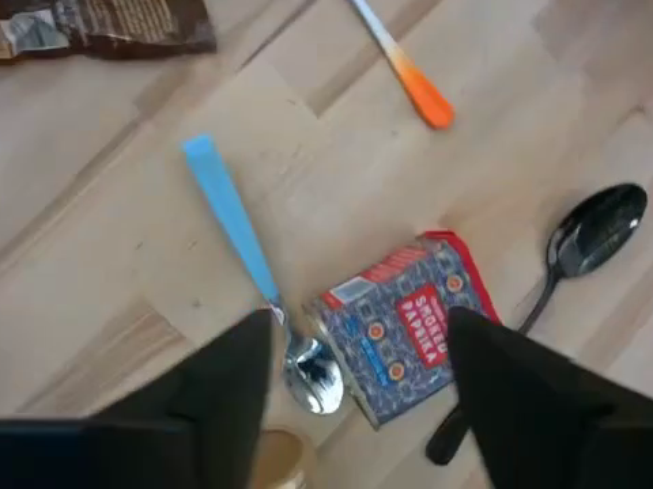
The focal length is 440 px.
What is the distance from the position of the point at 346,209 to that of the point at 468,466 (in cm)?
17.9

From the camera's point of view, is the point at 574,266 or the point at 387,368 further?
the point at 574,266

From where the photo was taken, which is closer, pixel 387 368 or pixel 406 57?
pixel 387 368

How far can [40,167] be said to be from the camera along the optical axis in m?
0.200

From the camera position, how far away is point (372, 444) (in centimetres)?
25.5

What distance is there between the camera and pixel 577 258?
0.264 meters

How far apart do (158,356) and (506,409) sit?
18.7cm

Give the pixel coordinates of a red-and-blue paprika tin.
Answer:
(406,326)

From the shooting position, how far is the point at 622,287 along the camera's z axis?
293 mm

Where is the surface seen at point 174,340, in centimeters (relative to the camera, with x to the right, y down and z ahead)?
(-7.7, 4.9, 22.2)

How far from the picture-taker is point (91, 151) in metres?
0.206

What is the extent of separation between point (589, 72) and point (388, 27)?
13.5 cm

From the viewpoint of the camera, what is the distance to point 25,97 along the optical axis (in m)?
0.197

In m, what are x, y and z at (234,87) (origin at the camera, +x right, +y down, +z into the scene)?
(-0.046, -0.079, 0.220)

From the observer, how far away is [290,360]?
0.762ft

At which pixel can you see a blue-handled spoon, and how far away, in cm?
(244, 245), 21.9 cm

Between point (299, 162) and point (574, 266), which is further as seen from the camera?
point (574, 266)

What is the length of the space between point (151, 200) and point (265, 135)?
0.065 metres

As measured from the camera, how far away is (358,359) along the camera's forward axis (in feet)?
0.653
